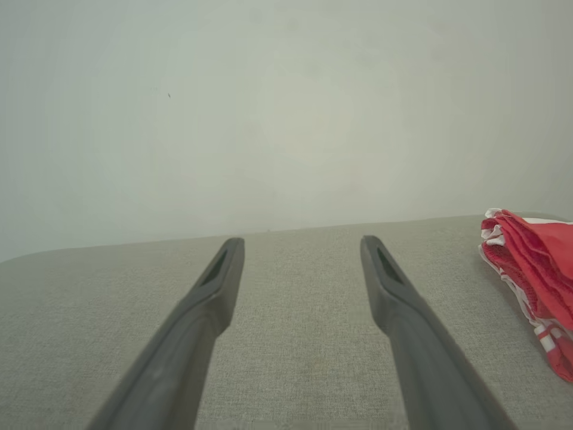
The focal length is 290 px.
The spot at pixel (378,203) — depth?
Around 636 millimetres.
The spot at pixel (78,199) is how far from the camera?
Around 773 millimetres.
how about the spot at pixel (290,247), is it farther than 660 millimetres from the camera
True or false?
False.
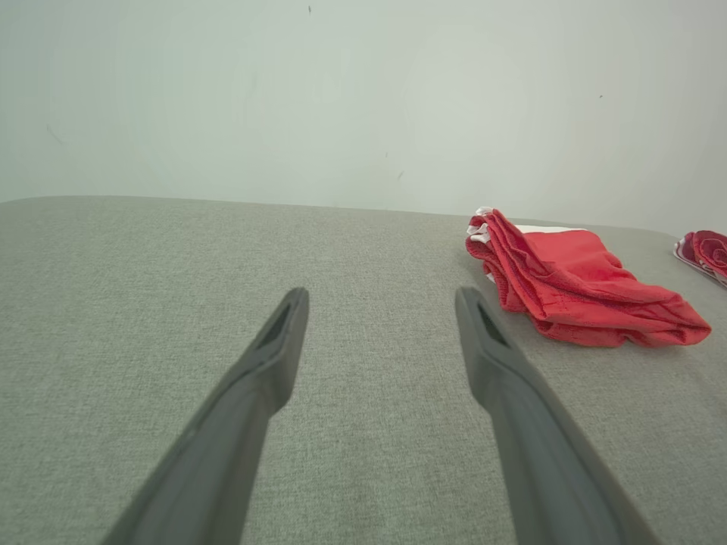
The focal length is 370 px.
The spot at pixel (637,467) — depth?
Around 202 millimetres.
The spot at pixel (528,32) is how far from the camera?
Around 601 millimetres.
how about the spot at pixel (107,158), is it farther than 400 millimetres from the camera
True or false?
True.
